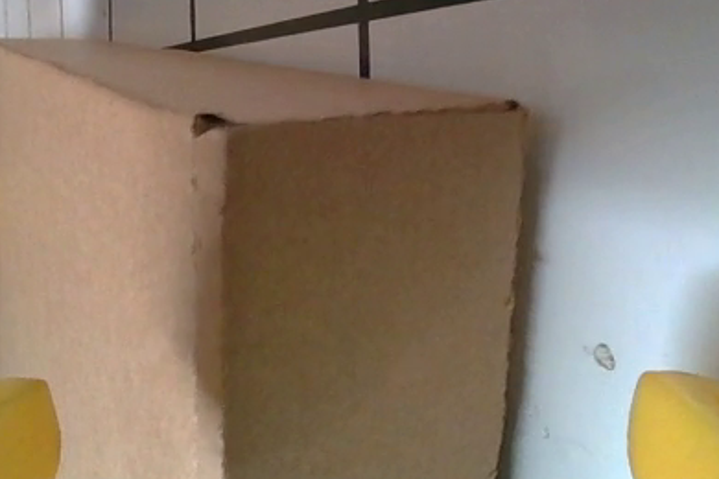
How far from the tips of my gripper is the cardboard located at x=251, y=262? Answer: 23mm.
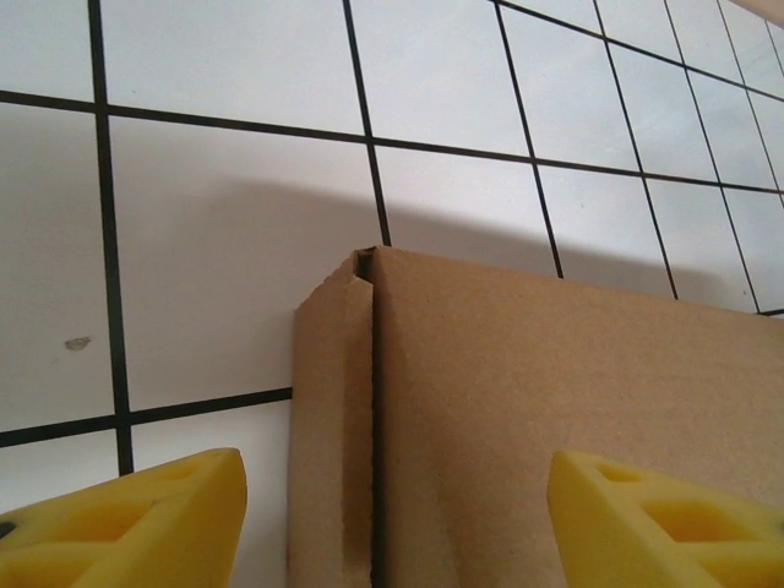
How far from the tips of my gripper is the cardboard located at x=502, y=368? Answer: 58mm.
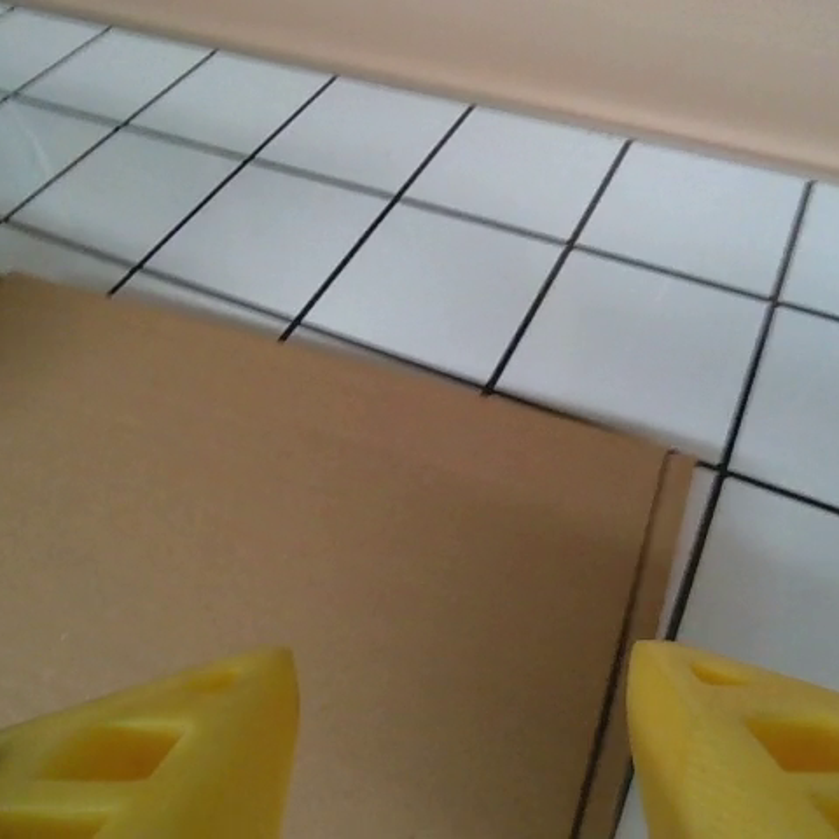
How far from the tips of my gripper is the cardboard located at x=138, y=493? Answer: 222mm.
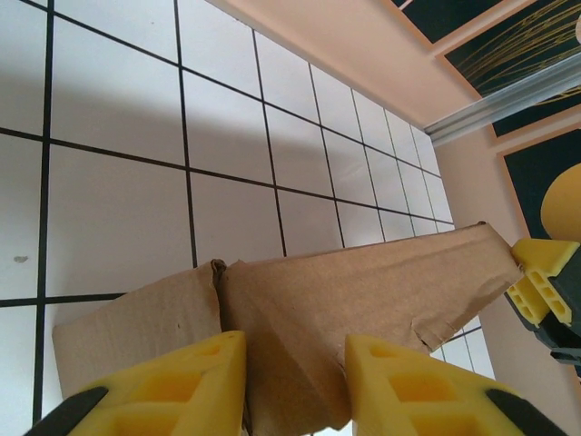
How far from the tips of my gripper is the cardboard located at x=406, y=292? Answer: 74mm.
